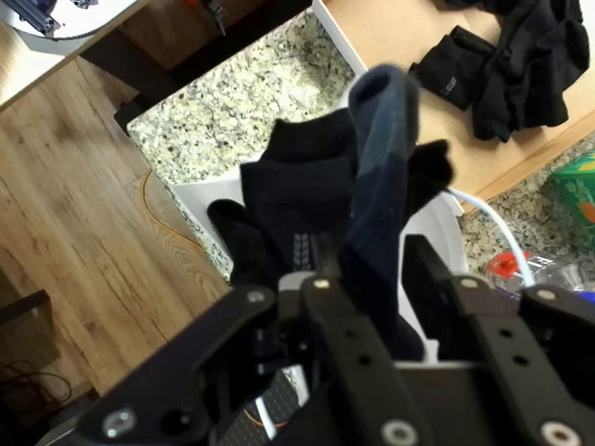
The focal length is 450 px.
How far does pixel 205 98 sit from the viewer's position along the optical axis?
0.581m

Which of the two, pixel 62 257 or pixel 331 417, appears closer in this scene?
pixel 331 417

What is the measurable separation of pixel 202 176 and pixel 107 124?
38.95 inches

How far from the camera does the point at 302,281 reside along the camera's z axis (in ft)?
0.432

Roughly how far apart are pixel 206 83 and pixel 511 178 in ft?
1.334

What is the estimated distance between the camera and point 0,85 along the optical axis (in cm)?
65.1

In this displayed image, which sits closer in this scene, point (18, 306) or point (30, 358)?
point (18, 306)

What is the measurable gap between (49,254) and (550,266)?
56.64 inches

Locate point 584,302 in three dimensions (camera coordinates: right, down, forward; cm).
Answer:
(7.5, 2.1, 11.9)

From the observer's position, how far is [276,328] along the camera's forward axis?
0.118 meters

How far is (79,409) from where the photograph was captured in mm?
1476

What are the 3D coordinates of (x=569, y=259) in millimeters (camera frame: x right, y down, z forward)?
(365, 49, 616)

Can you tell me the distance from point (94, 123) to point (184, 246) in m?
0.476

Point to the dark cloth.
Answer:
(380, 186)

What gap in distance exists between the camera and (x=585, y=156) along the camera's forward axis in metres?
0.580

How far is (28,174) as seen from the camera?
1.431m

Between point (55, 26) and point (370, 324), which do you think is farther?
point (55, 26)

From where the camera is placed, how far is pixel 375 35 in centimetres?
57.9
